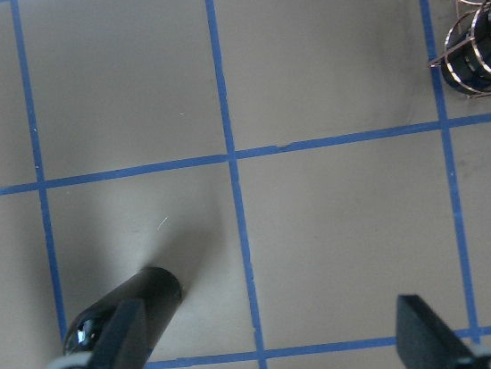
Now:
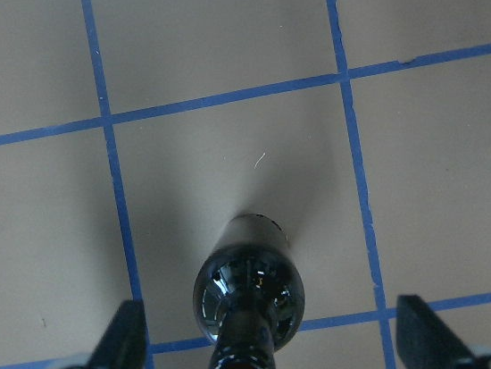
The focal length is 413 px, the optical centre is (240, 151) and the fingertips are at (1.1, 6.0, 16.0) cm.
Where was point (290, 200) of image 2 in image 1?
[186, 256]
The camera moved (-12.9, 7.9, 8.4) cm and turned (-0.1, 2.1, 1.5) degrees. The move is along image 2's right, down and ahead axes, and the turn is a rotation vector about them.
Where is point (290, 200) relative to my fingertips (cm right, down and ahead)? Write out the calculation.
Same point in image 1: (186, 256)
Lens distortion: small
Corrected for the turn = (186, 256) rotated by (0.1, -2.1, -1.5) degrees = (173, 257)
Disparity in x = 173 - 290 = -117 px
Pixels from centre = 173 - 240 = -67 px
Depth = (focal length * move right - pixels from centre * move ahead) / disparity = (413 * (-12.9) - (-67) * 8.4) / (-117) = (-5327.7 - (-562.8)) / (-117) = -4764.9 / (-117) = 40.7 cm
Right of the camera = (x - centre x) * depth / focal length = (290 - 240) * 40.7 / 413 = 4.9 cm
Down from the camera = (y - centre y) * depth / focal length = (200 - 151) * 40.7 / 413 = 4.8 cm
From the fingertips = (right, down, depth) - fingertips = (4.9, 4.8, 40.7) - (1.1, 6.0, 16.0) = (3.8, -1.2, 24.7) cm
If I closed now, would that point be between the fingertips? no
